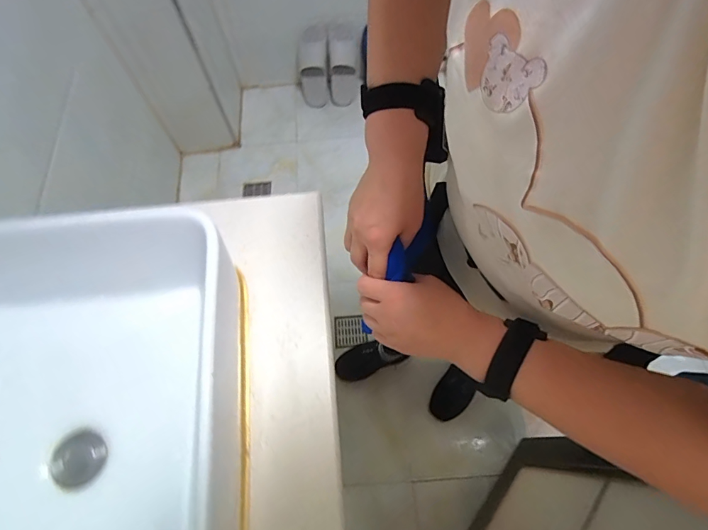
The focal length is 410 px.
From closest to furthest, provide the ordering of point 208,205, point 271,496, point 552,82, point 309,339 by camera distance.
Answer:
point 552,82 → point 271,496 → point 309,339 → point 208,205

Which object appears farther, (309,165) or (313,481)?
(309,165)

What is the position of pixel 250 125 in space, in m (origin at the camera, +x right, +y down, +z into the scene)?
(-0.426, -0.578, 1.702)

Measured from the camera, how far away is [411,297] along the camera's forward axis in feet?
1.201

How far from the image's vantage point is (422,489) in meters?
1.149

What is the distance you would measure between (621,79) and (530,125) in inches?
1.62

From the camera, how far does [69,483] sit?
45.0cm

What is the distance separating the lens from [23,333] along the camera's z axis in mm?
502

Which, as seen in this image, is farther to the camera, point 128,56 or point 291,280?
point 128,56

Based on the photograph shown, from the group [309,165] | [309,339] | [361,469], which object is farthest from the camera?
[309,165]

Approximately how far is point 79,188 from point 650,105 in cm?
151.9

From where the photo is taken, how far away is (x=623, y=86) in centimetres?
16.3

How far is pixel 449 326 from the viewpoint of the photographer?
0.355 meters

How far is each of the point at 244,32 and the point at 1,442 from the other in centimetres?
149.9

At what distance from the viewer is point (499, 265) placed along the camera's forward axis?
345 millimetres

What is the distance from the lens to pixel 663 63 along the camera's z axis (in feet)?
0.500

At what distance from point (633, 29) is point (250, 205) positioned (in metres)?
0.517

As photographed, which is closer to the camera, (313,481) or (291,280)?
(313,481)

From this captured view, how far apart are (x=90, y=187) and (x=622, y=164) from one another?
5.038 ft

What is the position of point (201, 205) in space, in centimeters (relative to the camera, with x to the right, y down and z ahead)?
(-22.4, -8.7, 60.4)

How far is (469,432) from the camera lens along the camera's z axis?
1.220 metres

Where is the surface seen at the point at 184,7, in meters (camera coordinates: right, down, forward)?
(-0.547, -0.834, 1.335)

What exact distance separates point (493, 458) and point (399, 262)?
1.020m
